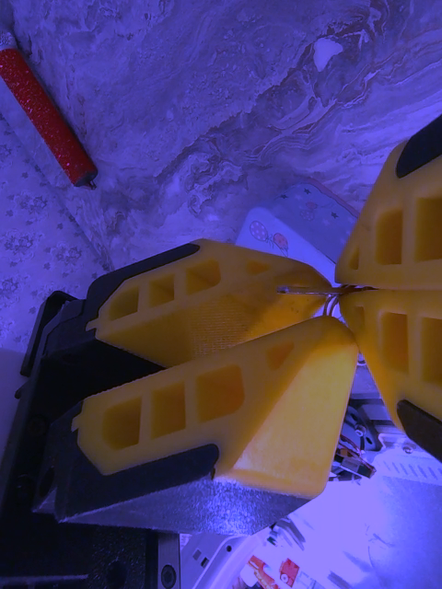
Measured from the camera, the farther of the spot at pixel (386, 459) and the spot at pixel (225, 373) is the spot at pixel (386, 459).
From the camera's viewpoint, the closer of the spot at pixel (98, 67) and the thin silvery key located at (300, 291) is the thin silvery key located at (300, 291).
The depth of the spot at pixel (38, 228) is sixty-seven centimetres.
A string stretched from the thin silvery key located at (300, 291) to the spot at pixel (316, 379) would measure two centimetres.
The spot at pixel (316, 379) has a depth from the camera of seven centimetres.
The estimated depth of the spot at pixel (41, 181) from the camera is seventy centimetres.
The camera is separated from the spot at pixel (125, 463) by seven centimetres.
